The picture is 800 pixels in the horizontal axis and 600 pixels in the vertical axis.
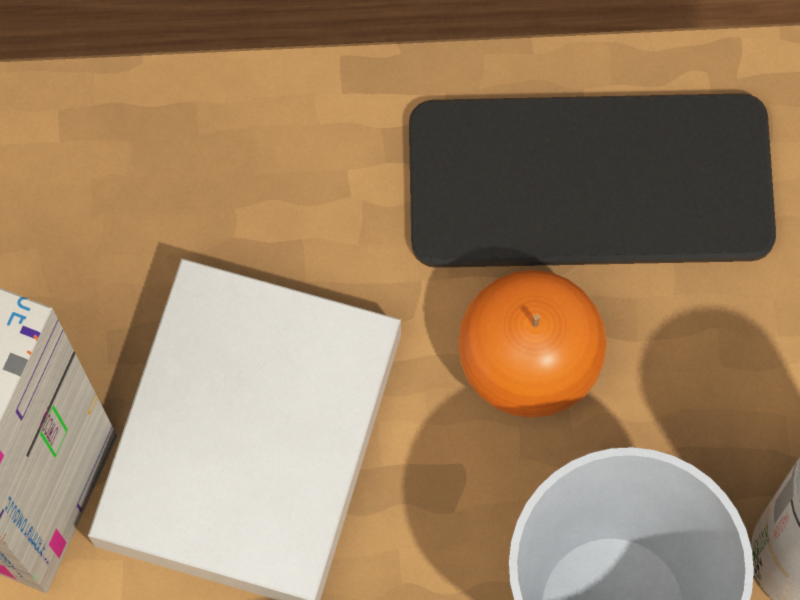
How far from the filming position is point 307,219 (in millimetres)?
1021

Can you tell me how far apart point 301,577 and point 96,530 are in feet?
0.279

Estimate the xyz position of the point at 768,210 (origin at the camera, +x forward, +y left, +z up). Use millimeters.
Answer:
(1011, -157, 38)

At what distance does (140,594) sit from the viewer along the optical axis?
973mm

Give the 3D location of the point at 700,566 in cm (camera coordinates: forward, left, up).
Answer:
(93.6, -11.8, -10.5)

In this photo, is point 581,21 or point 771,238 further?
point 581,21

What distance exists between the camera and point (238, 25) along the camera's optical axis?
6.306ft

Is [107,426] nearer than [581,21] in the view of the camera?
Yes

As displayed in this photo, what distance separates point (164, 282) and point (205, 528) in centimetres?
11.7

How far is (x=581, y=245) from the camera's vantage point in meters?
1.007

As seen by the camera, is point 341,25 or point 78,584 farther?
point 341,25

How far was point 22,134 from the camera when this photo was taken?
1.033 meters

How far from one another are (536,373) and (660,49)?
0.589 feet

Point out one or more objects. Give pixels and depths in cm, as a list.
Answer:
- phone (591, 180): 101.6 cm

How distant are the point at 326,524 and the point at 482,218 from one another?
15.1 centimetres

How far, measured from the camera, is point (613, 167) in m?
1.018

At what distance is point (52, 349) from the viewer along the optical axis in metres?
0.838

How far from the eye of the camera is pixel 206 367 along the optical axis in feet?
3.202
